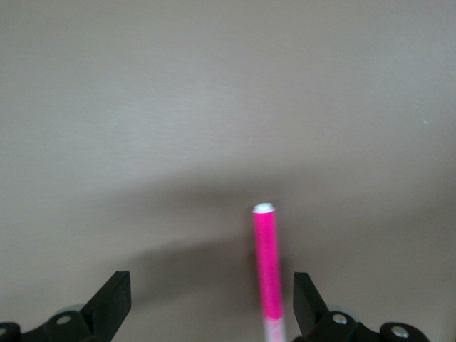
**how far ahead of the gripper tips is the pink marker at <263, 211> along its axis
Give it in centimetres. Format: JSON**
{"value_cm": 5}

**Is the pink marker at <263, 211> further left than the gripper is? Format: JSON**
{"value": false}

